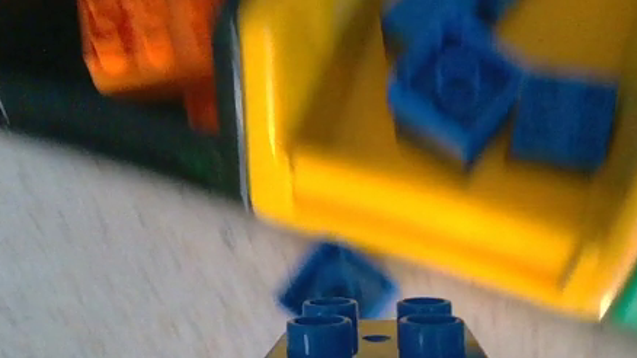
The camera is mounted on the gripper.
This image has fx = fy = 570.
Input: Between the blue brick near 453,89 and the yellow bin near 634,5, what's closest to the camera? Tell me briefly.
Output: The blue brick.
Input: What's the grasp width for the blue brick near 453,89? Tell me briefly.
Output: Around 3.7 centimeters across.
